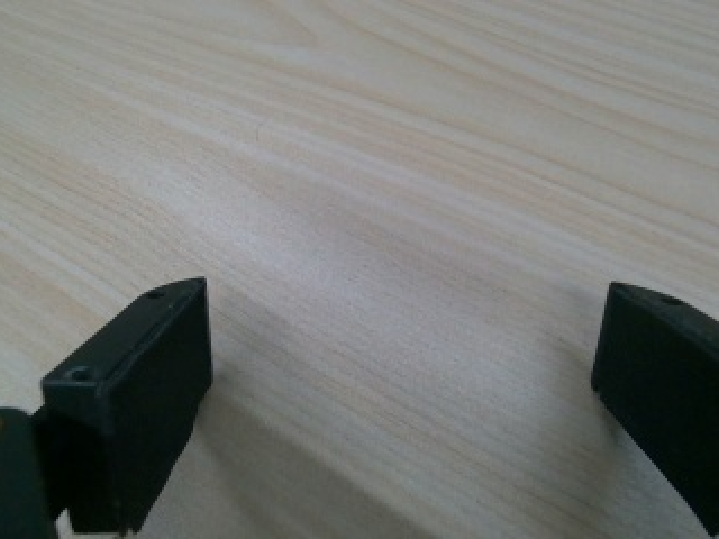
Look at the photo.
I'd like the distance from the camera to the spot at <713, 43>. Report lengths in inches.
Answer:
The camera is 6.2 inches from the spot at <713, 43>.
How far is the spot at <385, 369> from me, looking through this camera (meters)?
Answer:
I'd estimate 0.106 meters.
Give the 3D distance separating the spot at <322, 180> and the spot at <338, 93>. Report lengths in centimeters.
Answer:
Around 3.3 centimeters.
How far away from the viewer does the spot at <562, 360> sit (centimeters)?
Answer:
The spot at <562, 360> sits about 10.7 centimeters away.
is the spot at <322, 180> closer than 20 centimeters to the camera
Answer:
Yes
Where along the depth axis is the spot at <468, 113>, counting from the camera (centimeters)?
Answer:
The camera is 14.2 centimeters from the spot at <468, 113>.
